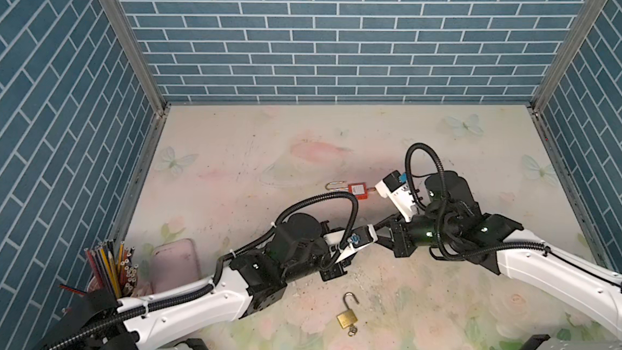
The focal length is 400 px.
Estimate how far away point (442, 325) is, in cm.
83.1
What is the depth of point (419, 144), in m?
0.648
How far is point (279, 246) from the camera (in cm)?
61.9
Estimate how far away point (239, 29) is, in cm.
106.6
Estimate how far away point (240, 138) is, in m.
1.150
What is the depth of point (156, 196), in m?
1.041
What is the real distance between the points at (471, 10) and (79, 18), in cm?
93.5
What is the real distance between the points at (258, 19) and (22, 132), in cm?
57.5
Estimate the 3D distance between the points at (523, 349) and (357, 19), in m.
0.809
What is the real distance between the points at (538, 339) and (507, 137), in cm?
62.6
